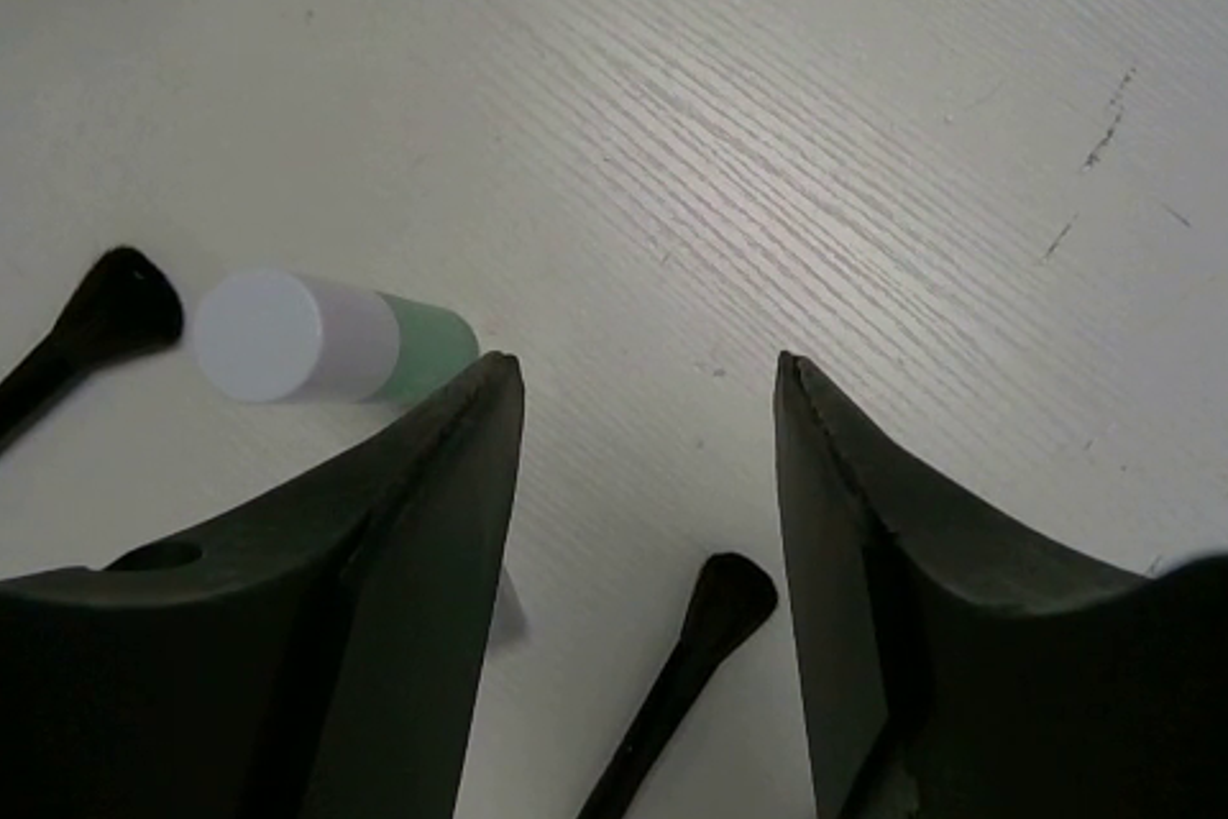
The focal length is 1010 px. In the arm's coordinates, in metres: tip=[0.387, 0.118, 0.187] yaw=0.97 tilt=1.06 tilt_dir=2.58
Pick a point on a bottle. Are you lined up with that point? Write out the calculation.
Bottle: pixel (275, 336)
Spot straight below the gripper: (710, 412)
Gap right in the picture ≈ -0.087 m
Gap up in the picture ≈ 0.012 m
Picture right, in the arm's axes = (cos(yaw), sin(yaw)) = (cos(0.97), sin(0.97)) = (0.565, 0.825)
Picture up, in the arm's axes = (-sin(yaw), cos(yaw)) = (-0.825, 0.565)
Move = gap right × picture right + gap up × picture up = -0.087 × (0.565, 0.825) + 0.012 × (-0.825, 0.565) = (-0.059, -0.065) m
Goal = tip + move = (0.387, 0.118) + (-0.059, -0.065) = (0.328, 0.053) m
Length of the move = √((-0.059)² + (-0.065)²) = 0.088 m
Lined up (within 0.02 m)? 0.088 ≥ 0.02, so no
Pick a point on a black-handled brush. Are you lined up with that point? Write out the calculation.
Black-handled brush: pixel (121, 316)
Spot straight below the gripper: (710, 412)
Gap right in the picture ≈ -0.196 m
Gap up in the picture ≈ 0.030 m
Picture right, in the arm's axes = (cos(yaw), sin(yaw)) = (cos(0.97), sin(0.97)) = (0.565, 0.825)
Picture up, in the arm's axes = (-sin(yaw), cos(yaw)) = (-0.825, 0.565)
Move = gap right × picture right + gap up × picture up = -0.196 × (0.565, 0.825) + 0.030 × (-0.825, 0.565) = (-0.135, -0.145) m
Goal = tip + move = (0.387, 0.118) + (-0.135, -0.145) = (0.252, -0.027) m
Length of the move = √((-0.135)² + (-0.145)²) = 0.198 m
Lined up (within 0.02 m)? 0.198 ≥ 0.02, so no
